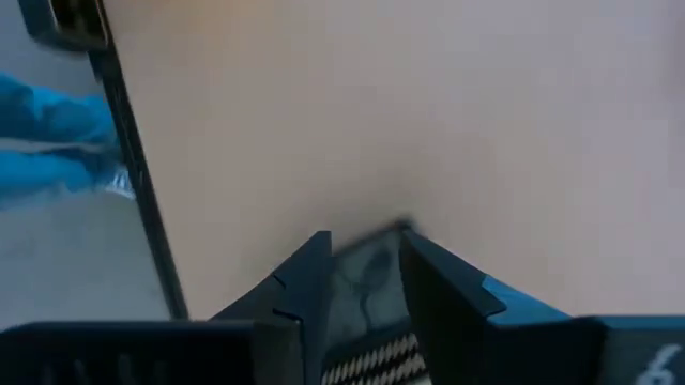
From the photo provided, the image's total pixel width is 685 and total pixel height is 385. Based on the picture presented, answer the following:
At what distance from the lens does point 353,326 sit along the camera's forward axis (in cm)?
29.4

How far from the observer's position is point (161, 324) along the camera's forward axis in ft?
0.116

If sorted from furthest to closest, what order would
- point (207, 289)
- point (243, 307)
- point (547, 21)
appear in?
1. point (207, 289)
2. point (547, 21)
3. point (243, 307)

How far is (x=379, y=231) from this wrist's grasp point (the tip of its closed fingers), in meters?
0.175

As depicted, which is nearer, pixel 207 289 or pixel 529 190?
pixel 529 190

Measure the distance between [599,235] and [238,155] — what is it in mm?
291

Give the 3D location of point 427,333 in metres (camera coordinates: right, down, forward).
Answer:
(0.021, 0.034, 0.084)

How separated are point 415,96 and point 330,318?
19.4 centimetres

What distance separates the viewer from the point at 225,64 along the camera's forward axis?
281 mm

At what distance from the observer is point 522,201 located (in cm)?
26.5

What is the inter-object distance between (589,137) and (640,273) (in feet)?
0.365

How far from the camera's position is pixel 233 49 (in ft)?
0.915

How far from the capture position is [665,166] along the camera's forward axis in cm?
24.9

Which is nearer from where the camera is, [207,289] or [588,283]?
[588,283]

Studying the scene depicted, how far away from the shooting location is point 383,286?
0.286 m

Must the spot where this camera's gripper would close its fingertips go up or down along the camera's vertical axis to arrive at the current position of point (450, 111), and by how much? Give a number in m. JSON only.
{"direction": "up", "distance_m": 0.081}

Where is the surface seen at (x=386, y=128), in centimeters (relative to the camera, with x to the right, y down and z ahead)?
(3.5, -5.1, 27.1)

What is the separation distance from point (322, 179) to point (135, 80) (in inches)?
7.14

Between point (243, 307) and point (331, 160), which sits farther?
point (331, 160)

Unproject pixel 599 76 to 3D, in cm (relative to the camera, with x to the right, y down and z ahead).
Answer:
(18.5, -8.4, 24.7)

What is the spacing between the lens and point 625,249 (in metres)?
0.260

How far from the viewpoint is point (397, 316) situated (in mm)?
287

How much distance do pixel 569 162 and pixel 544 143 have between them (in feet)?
0.076

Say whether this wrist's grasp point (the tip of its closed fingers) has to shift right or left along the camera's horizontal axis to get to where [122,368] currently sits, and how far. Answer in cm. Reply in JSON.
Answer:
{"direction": "left", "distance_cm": 3.2}

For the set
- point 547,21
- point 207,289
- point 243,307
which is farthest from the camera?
point 207,289

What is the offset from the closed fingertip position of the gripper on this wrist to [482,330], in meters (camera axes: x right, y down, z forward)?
(0.014, 0.005, -0.049)

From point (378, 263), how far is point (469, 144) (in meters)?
0.118
